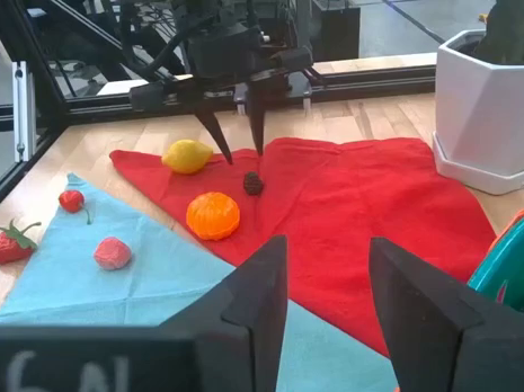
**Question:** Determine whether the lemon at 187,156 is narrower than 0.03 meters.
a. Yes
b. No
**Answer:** b. No

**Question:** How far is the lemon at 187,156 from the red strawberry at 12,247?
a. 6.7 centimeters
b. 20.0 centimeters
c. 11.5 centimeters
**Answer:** b. 20.0 centimeters

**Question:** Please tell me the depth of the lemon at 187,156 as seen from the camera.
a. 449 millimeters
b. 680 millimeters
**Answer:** a. 449 millimeters

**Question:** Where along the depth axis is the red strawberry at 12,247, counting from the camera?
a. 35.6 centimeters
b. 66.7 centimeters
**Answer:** a. 35.6 centimeters

